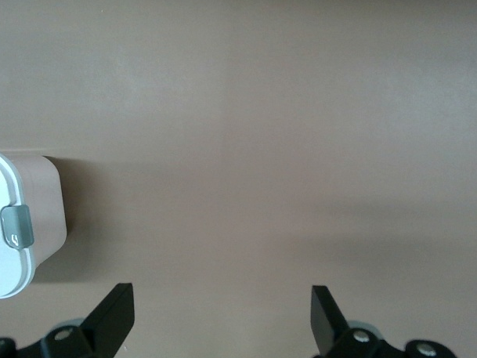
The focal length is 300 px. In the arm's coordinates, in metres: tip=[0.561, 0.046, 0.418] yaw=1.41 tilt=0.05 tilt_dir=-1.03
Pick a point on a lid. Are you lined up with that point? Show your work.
Lid: at (14, 265)
Spot straight below the gripper: (245, 182)
Error right in the image: about -0.344 m
Error up in the image: about -0.100 m
Image right, in the arm's axes = (cos(yaw), sin(yaw)) = (cos(1.41), sin(1.41)) = (0.160, 0.987)
Image up, in the arm's axes = (-sin(yaw), cos(yaw)) = (-0.987, 0.160)
Move = error right * image right + error up * image up = -0.344 * (0.160, 0.987) + (-0.100) * (-0.987, 0.160) = (0.044, -0.356) m
New position = tip + move = (0.561, 0.046) + (0.044, -0.356) = (0.605, -0.310) m
Length of the move = sqrt(0.044^2 + (-0.356)^2) = 0.359 m
Lined up (within 0.02 m)? 0.359 >= 0.02, so no
